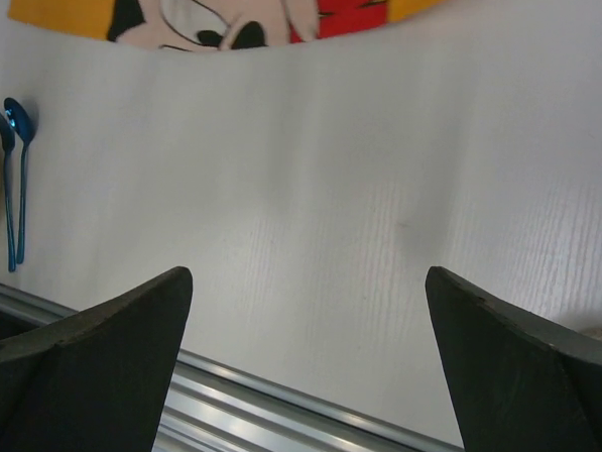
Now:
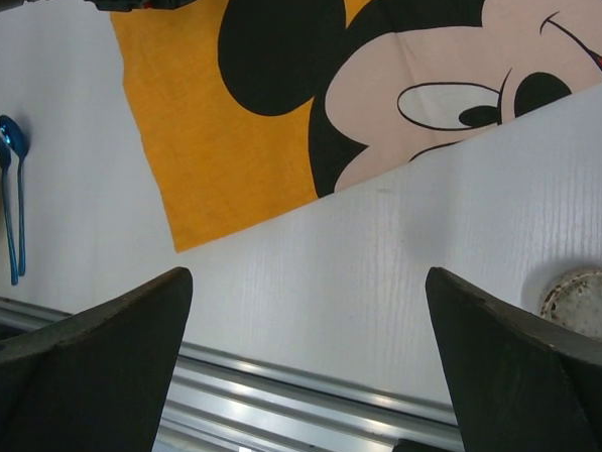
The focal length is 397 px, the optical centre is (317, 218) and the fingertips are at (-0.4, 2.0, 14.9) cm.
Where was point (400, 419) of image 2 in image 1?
[378, 443]
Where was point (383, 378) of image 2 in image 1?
[365, 401]
